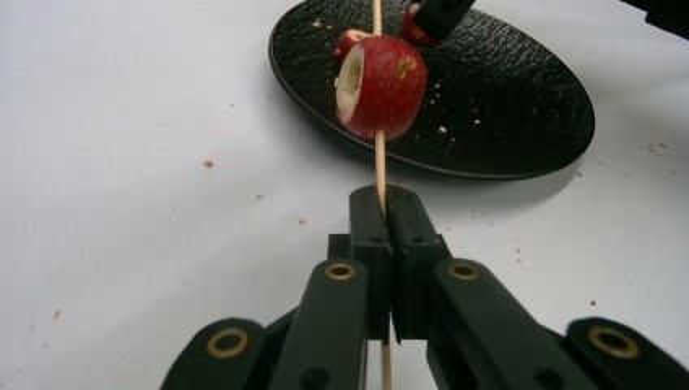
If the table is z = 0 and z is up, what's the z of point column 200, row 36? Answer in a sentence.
Its height is 0.0 centimeters.

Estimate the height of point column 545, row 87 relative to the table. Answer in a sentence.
Its height is 1.6 centimeters.

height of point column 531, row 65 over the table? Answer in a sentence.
Its height is 1.7 centimeters.

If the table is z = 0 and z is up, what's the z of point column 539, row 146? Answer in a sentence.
Its height is 1.7 centimeters.

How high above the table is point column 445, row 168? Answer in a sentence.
It's 2.3 centimeters up.

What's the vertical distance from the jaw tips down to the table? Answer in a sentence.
The tips are 4.3 centimeters up.

